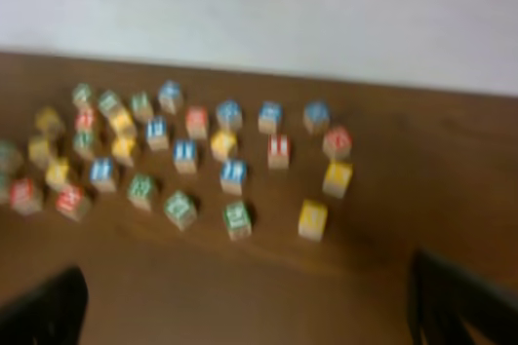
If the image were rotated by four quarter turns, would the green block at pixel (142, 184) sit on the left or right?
Left.
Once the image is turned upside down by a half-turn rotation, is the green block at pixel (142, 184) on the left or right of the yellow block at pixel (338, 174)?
Right.
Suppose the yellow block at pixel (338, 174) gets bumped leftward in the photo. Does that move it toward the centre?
Yes.
